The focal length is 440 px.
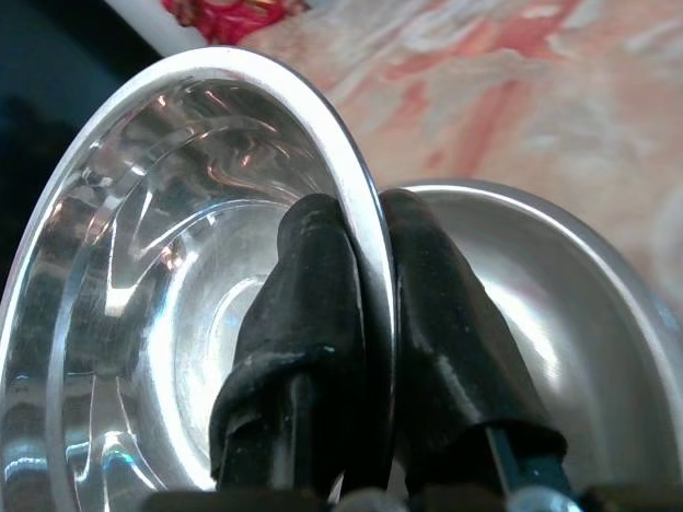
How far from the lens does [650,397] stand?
104mm

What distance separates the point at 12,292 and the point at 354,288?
14.0cm

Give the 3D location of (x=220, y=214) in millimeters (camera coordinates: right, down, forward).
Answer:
(-41, -14, 149)

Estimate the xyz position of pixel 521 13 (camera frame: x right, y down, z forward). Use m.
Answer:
(0.115, -0.155, 0.279)

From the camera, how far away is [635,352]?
0.359 ft

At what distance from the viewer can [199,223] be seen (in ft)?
0.501

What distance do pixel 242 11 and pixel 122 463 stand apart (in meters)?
1.283

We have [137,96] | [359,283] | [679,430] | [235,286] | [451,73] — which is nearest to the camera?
[359,283]

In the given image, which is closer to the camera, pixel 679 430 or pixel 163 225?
pixel 679 430

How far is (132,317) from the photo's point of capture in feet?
0.518

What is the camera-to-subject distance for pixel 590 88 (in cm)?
20.5

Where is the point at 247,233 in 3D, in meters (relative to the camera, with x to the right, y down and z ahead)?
(-0.031, -0.007, 0.144)

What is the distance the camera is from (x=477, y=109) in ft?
0.811

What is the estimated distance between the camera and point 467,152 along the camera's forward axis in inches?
9.09

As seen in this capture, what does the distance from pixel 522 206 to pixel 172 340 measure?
0.422 ft

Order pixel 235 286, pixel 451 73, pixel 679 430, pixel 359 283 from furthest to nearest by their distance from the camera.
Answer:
pixel 451 73
pixel 235 286
pixel 679 430
pixel 359 283

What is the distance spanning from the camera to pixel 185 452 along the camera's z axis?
14.6 cm

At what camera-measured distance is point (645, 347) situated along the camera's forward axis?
10.6 centimetres

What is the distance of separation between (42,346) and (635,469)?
178 millimetres

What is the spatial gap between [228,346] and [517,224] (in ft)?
0.345

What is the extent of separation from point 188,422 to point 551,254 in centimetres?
13.0

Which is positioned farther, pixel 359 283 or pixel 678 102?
pixel 678 102

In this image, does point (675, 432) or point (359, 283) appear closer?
point (359, 283)
